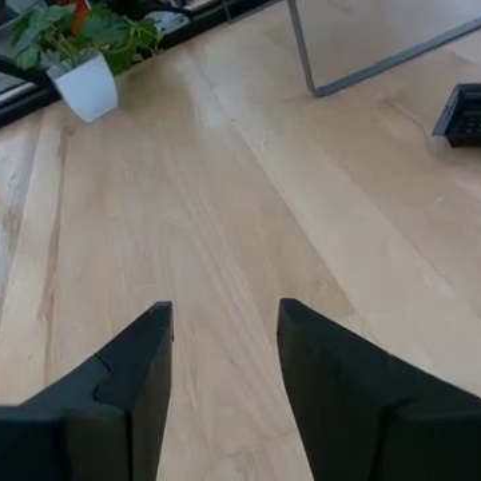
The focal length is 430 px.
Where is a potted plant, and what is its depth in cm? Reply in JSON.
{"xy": [78, 42], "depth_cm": 50.9}
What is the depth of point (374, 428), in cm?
6.1
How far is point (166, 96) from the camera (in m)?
0.53
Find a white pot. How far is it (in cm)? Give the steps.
Location: (87, 88)
Edge pixels: (78, 67), (101, 115)
Size in pixels = sqrt((101 - 78)^2 + (115 - 67)^2) = 53 px
True size: about 6.5 cm
Distance = focal length * true size / size in pixels = 430 * 6.5 / 53 = 52.7 cm
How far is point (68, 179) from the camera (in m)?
0.47
